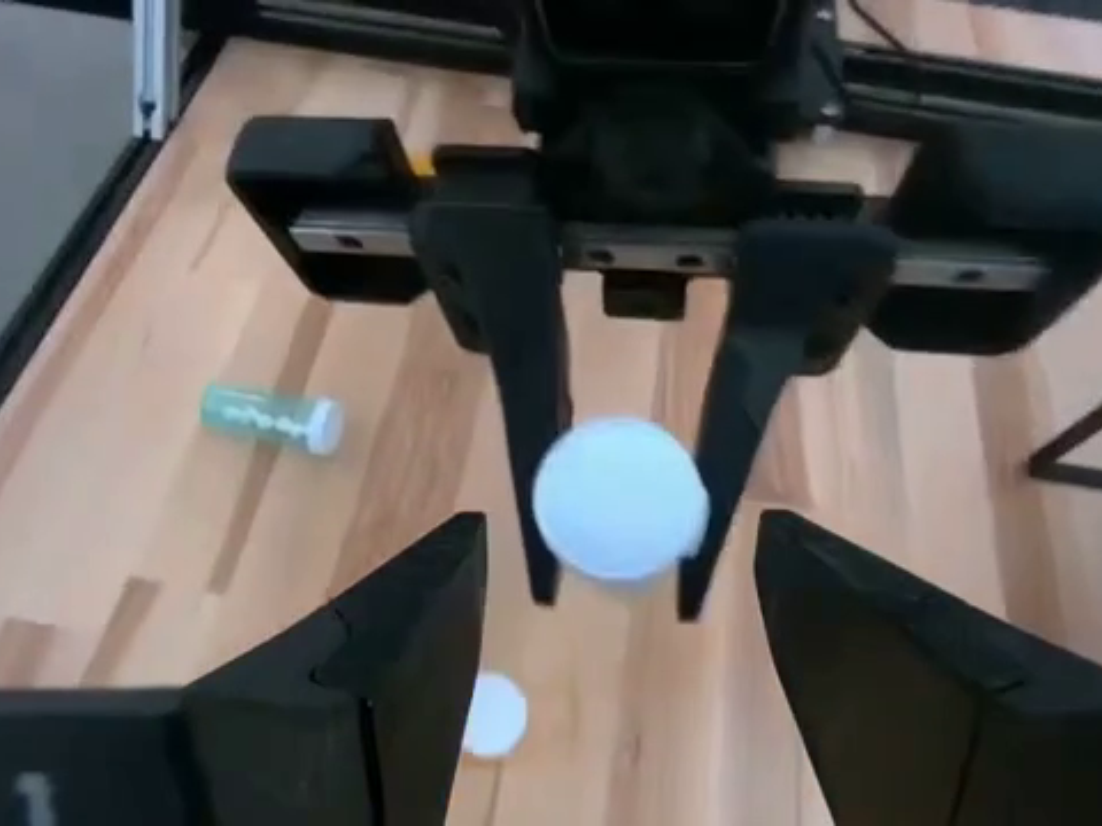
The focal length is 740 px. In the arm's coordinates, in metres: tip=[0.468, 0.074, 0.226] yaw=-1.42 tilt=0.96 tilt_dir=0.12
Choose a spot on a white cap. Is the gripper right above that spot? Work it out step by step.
White cap: at (621, 496)
Where the gripper would land: (623, 555)
Error right in the image ≈ 0.000 m
Error up in the image ≈ 0.009 m
Image right, in the arm's axes = (cos(yaw), sin(yaw)) = (cos(-1.42), sin(-1.42)) = (0.150, -0.989)
Image up, in the arm's axes = (-sin(yaw), cos(yaw)) = (0.989, 0.150)
Move = error right × image right + error up × image up = 0.000 × (0.150, -0.989) + 0.009 × (0.989, 0.150) = (0.009, 0.001) m
Target = tip + move = (0.468, 0.074) + (0.009, 0.001) = (0.477, 0.075) m
Distance to move = √(0.009² + 0.001²) = 0.009 m
Lined up (within 0.02 m)? 0.009 < 0.02, so yes
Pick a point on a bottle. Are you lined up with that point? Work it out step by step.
Bottle: at (288, 421)
Where the gripper would land: (623, 555)
Error right in the image ≈ -0.126 m
Error up in the image ≈ 0.147 m
Image right, in the arm's axes = (cos(yaw), sin(yaw)) = (cos(-1.42), sin(-1.42)) = (0.150, -0.989)
Image up, in the arm's axes = (-sin(yaw), cos(yaw)) = (0.989, 0.150)
Move = error right × image right + error up × image up = -0.126 × (0.150, -0.989) + 0.147 × (0.989, 0.150) = (0.126, 0.147) m
Target = tip + move = (0.468, 0.074) + (0.126, 0.147) = (0.594, 0.221) m
Distance to move = √(0.126² + 0.147²) = 0.194 m
Lined up (within 0.02 m)? 0.194 ≥ 0.02, so no
